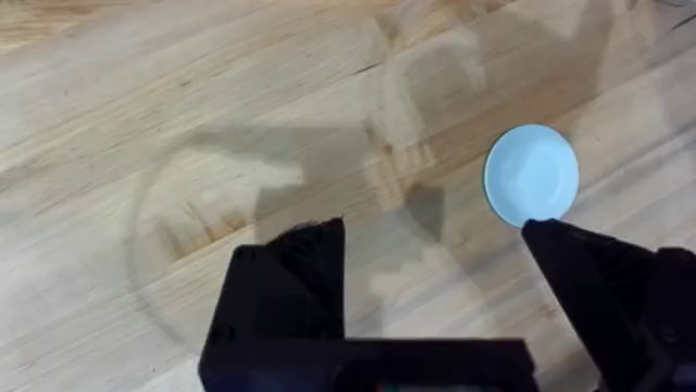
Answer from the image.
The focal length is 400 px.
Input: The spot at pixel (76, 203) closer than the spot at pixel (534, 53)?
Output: yes
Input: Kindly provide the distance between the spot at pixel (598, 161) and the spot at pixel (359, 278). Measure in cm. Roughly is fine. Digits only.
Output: 31
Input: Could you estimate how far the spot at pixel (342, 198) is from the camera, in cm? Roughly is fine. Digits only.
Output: 41
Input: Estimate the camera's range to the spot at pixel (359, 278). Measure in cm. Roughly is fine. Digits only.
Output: 41
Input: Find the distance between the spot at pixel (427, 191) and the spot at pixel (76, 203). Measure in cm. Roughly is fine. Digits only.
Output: 34
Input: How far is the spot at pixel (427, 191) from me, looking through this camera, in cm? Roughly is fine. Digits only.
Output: 42
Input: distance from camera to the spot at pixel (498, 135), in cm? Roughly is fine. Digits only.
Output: 43
